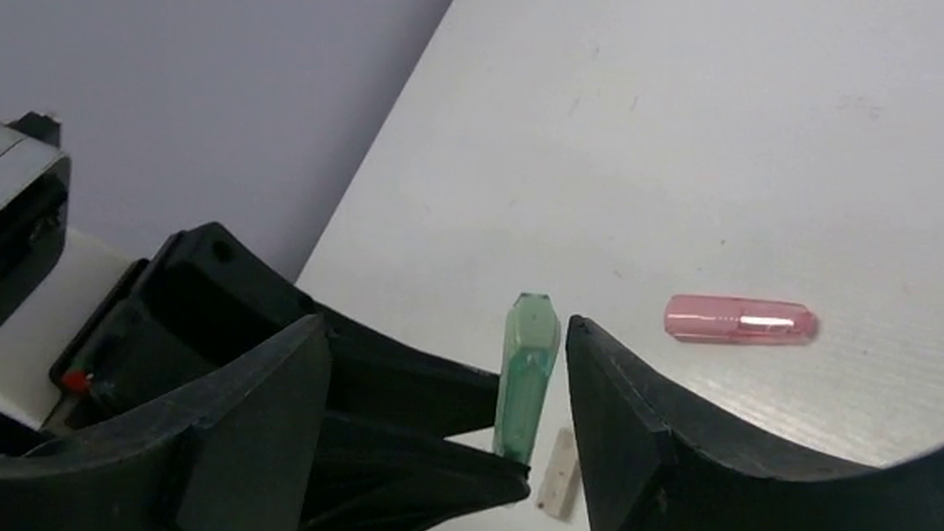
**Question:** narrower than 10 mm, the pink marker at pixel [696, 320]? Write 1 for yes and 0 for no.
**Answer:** 0

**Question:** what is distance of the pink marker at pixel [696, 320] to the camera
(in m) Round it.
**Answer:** roughly 0.39 m

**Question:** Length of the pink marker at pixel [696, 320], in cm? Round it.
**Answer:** roughly 8 cm

